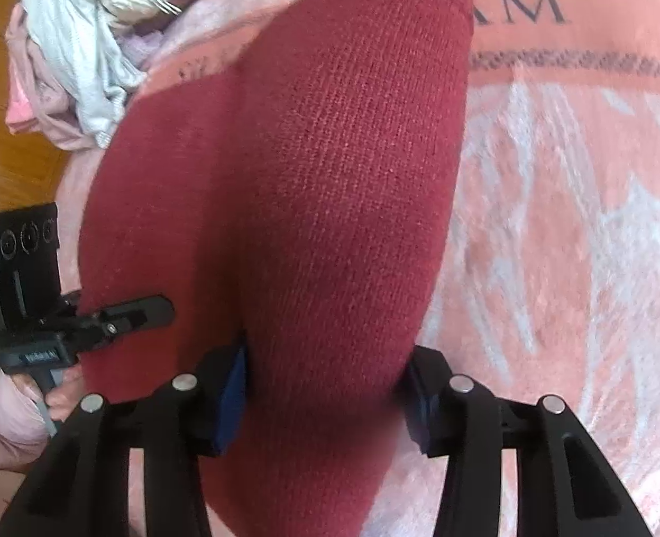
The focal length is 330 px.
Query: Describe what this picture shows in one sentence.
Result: Black gripper jaws are at a folded dark red knitted item on a pink and white cloth, with another black gripper held by a hand at the left and crumpled pale fabrics in the top left corner.
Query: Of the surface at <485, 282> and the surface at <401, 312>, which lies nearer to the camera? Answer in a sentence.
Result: Comparing the surface at <485, 282> and the surface at <401, 312>, the smaller distance from the camera belongs to the surface at <401, 312>.
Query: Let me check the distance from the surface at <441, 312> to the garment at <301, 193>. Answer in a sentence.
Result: The real-world distance between the surface at <441, 312> and the garment at <301, 193> is approximately 0.083 meters.
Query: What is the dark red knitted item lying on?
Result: The dark red knitted item is lying on a pink and white patterned cloth.
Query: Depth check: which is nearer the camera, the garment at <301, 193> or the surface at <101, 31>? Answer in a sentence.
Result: The nearer to the camera, of the garment at <301, 193> and the surface at <101, 31>, is the garment at <301, 193>.
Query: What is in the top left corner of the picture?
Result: A pile of crumpled pale fabric
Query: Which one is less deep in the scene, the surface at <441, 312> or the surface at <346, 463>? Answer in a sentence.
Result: Of the surface at <441, 312> and the surface at <346, 463>, the one in front from the camera's view is the surface at <346, 463>.
